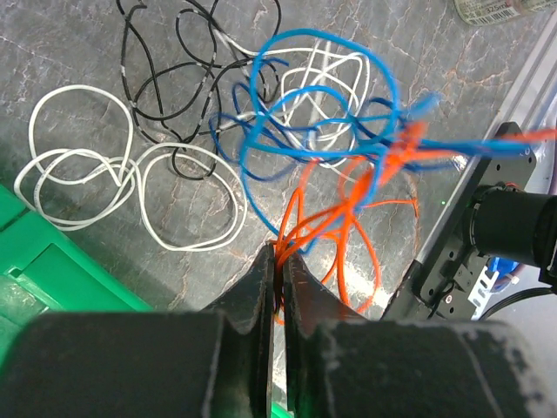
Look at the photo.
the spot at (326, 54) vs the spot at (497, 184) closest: The spot at (326, 54)
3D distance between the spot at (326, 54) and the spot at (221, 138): 0.097 metres
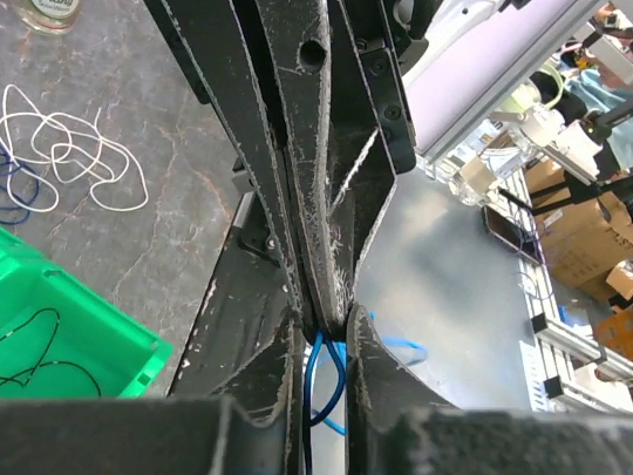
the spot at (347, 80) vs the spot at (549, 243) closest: The spot at (347, 80)
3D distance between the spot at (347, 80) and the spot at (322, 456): 0.360 metres
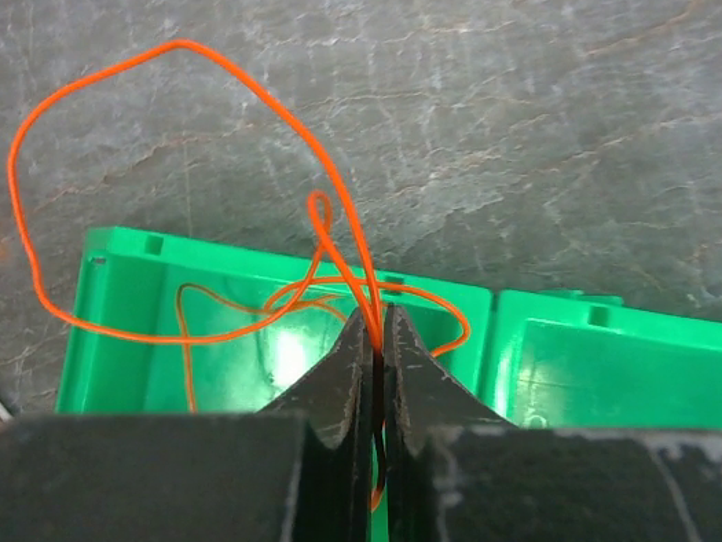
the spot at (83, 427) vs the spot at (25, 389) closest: The spot at (83, 427)
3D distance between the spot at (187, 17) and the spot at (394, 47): 0.111 metres
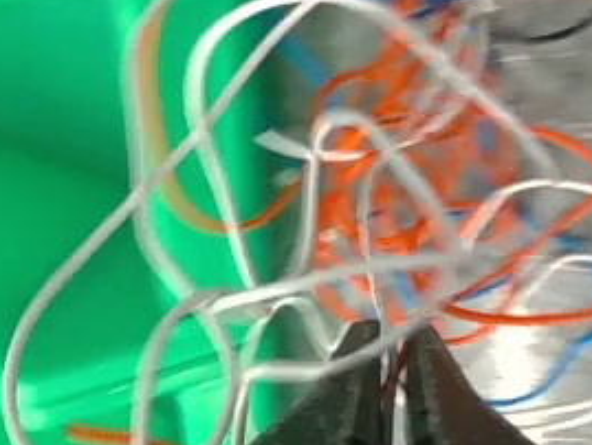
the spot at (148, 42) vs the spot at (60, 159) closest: The spot at (148, 42)
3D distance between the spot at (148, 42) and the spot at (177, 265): 0.064 metres
